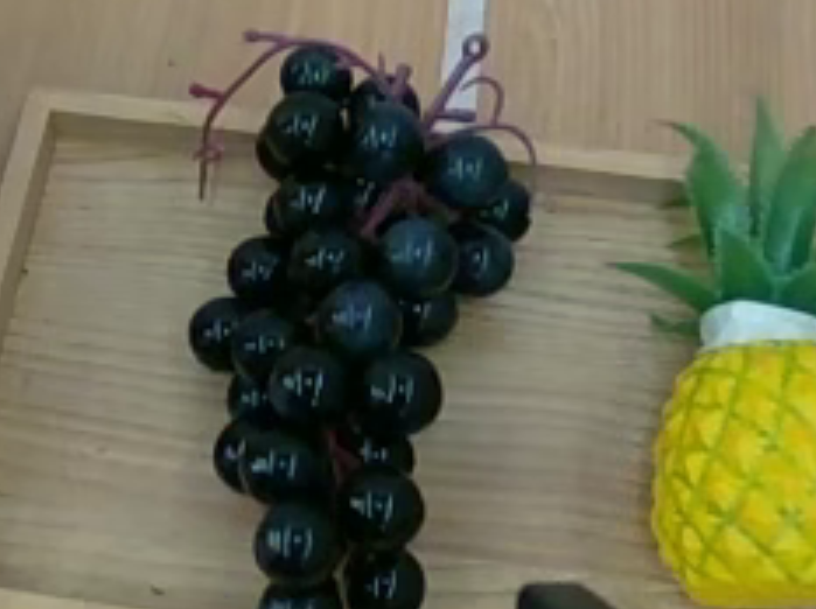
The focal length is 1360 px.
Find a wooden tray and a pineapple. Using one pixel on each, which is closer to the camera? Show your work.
Wooden tray: at (75, 523), depth: about 36.6 cm
Pineapple: at (775, 453), depth: about 30.9 cm
Comparison: 30.9 < 36.6
Closer: pineapple
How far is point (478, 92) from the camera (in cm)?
43.6
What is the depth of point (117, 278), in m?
0.400
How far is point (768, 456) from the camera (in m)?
0.309
